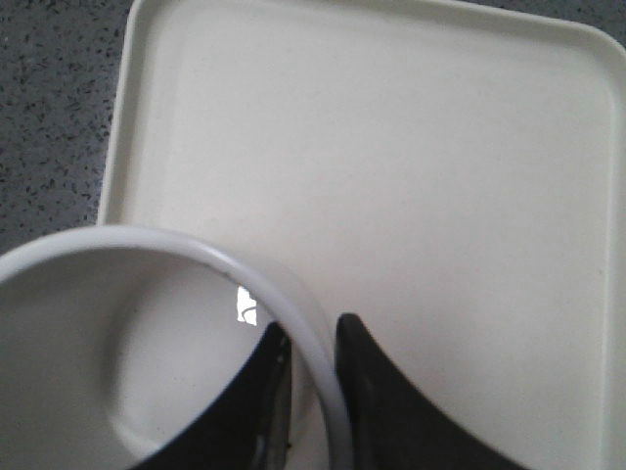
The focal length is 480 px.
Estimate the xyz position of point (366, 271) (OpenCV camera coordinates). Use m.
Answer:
(0.023, 0.020, 0.200)

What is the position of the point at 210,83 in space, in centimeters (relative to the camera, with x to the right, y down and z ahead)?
(-4.1, -5.8, 19.9)

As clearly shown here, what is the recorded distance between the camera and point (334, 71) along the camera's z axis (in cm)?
20.6

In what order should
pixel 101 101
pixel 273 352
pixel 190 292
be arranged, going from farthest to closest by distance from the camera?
pixel 101 101 → pixel 190 292 → pixel 273 352

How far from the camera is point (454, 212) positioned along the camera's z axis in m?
0.208

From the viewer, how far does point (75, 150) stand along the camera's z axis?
0.624 feet

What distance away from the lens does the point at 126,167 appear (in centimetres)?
18.7

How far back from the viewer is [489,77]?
21.5cm

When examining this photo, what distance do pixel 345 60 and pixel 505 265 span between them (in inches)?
4.40

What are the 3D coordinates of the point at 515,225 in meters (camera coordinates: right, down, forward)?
(0.090, 0.001, 0.211)

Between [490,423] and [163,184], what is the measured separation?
0.166 metres

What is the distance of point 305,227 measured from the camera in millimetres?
199

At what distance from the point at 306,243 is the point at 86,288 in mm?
89

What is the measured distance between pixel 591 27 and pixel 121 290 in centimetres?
21.8

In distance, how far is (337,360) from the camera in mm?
107

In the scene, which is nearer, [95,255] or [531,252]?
[95,255]

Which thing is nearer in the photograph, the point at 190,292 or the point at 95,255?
the point at 95,255

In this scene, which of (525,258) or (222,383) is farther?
(525,258)

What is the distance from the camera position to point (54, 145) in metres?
0.189

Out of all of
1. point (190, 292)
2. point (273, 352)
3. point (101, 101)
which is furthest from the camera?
point (101, 101)

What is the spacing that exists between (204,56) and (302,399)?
13.9cm

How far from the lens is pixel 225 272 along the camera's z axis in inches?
3.88

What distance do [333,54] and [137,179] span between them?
0.097 metres
